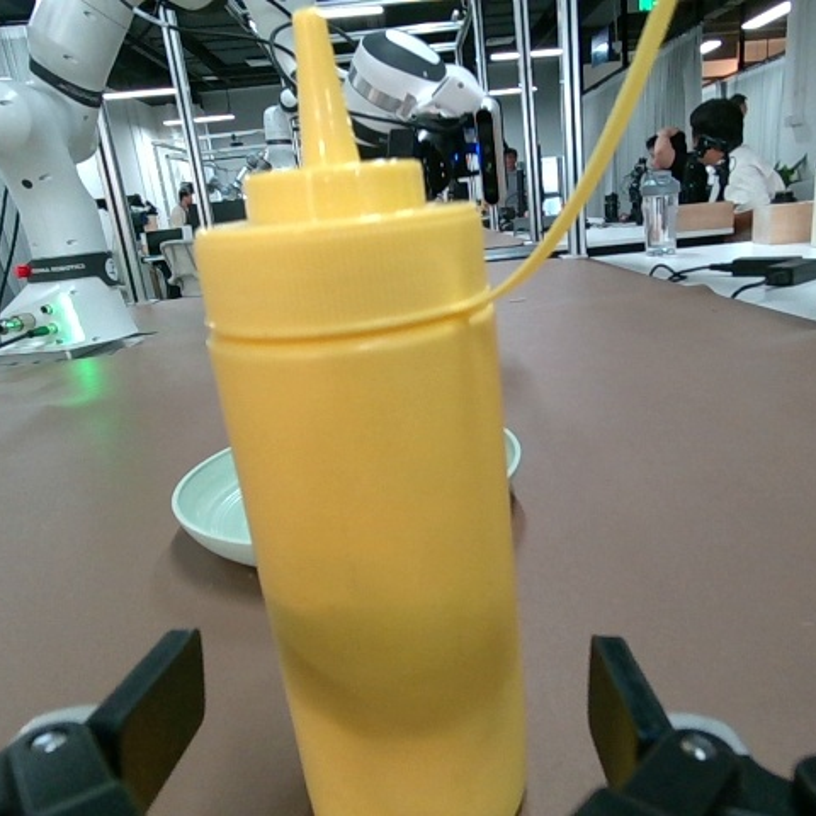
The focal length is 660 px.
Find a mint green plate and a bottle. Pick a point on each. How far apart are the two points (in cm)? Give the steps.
Mint green plate: at (206, 502), depth: about 37.7 cm
Bottle: at (357, 373), depth: about 12.1 cm
Difference in the image plane: about 13.5 cm
Depth difference = 37.7 - 12.1 = 25.6 cm
Straight-line distance = sqrt(difference in the image plane^2 + depth difference^2) = sqrt(13.5^2 + 25.6^2) = 28.9 cm
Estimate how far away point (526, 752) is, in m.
0.183
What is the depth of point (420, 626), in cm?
14.1
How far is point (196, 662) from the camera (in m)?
0.146
